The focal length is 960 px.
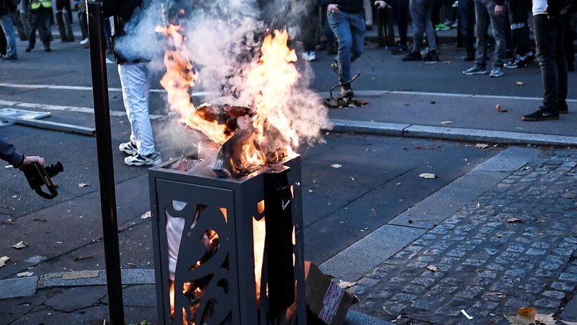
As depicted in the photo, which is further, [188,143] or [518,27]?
[518,27]

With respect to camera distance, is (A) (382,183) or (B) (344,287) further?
(A) (382,183)

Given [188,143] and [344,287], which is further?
[188,143]

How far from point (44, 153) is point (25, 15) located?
40.6 feet

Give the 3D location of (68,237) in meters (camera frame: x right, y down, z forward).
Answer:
(-1.58, 0.54, 6.82)

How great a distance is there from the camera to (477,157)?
27.9ft

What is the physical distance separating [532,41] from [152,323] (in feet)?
38.7

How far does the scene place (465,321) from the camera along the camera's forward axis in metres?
5.03

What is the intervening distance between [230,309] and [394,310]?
154 cm

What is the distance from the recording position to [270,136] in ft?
13.6

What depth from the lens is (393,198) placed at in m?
7.38

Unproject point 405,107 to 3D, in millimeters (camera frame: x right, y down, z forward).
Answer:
(1289, -608, 10802)

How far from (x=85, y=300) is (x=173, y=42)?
1.55 metres

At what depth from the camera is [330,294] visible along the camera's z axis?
4.75 m

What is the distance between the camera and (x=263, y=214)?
12.8 feet

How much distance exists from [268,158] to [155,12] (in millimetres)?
5527

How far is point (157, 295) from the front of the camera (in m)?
4.09

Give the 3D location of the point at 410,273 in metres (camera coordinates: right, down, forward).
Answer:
(0.71, 0.65, 5.74)

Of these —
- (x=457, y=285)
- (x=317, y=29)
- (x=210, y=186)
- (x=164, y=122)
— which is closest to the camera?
(x=210, y=186)

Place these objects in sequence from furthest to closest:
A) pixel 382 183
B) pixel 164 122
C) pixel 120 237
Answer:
1. pixel 164 122
2. pixel 382 183
3. pixel 120 237

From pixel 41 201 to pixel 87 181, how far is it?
0.63m

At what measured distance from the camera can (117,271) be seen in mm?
4668

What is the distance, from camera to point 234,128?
414 centimetres
